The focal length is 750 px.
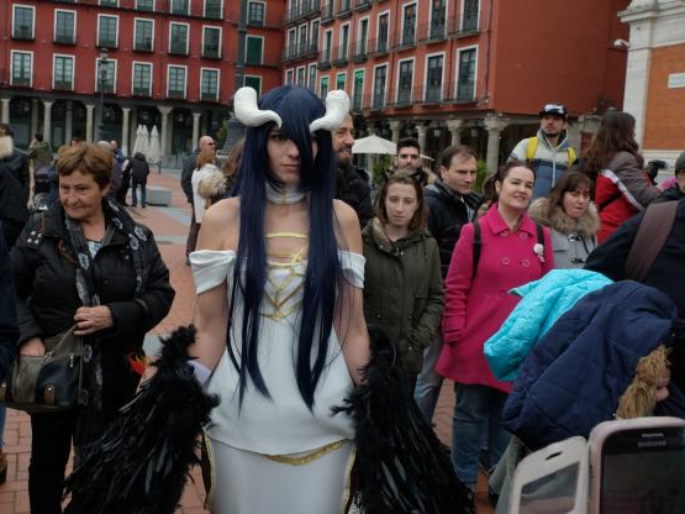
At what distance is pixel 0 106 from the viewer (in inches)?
2021

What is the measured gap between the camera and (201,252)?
249 centimetres

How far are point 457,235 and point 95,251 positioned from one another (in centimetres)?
254

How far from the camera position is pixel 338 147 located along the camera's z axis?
440cm

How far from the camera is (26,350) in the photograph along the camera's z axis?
10.1ft

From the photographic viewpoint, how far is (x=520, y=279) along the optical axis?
420 centimetres

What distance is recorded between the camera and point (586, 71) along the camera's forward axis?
3154 cm

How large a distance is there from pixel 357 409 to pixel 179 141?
187 feet

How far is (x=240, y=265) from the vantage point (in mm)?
2448

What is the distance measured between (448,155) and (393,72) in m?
34.6

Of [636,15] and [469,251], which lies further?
[636,15]

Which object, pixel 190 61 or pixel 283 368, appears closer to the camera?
pixel 283 368

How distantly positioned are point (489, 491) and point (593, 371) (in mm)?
2495

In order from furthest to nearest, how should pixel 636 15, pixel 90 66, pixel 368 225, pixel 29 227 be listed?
pixel 90 66 > pixel 636 15 > pixel 368 225 > pixel 29 227

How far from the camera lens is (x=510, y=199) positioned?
425 cm

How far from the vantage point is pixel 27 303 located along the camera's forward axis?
3247 millimetres

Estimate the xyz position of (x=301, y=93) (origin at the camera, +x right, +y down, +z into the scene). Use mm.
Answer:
(-138, -551, 2535)

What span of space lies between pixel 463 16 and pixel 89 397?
32.0 meters

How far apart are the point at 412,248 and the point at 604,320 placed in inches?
85.2

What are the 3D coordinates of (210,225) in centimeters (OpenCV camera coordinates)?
(-45, -11, 256)

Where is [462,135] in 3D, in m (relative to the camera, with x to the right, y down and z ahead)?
(5.63, -5.74, 35.99)

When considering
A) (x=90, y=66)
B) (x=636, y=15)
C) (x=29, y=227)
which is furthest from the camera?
(x=90, y=66)

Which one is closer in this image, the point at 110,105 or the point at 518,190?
the point at 518,190
